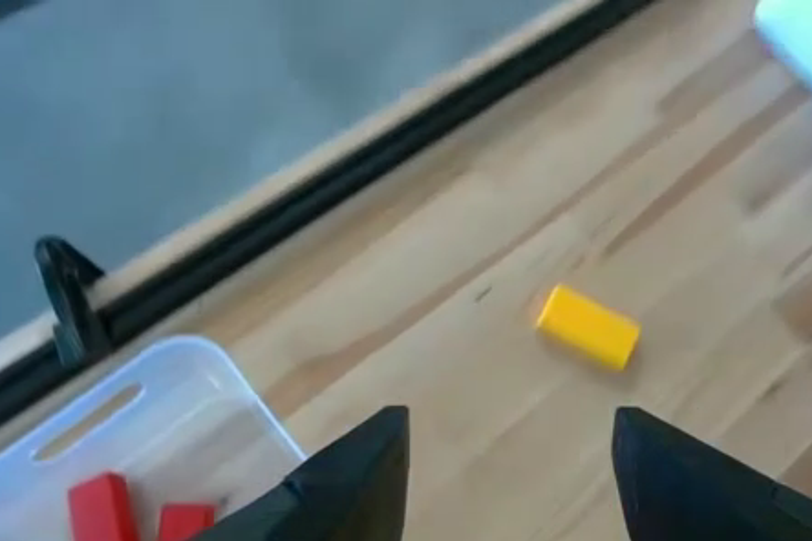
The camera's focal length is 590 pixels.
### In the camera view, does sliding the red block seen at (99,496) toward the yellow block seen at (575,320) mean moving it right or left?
right

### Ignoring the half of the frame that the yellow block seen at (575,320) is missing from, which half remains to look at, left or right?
right

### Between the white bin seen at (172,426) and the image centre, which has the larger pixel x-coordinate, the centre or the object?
the centre

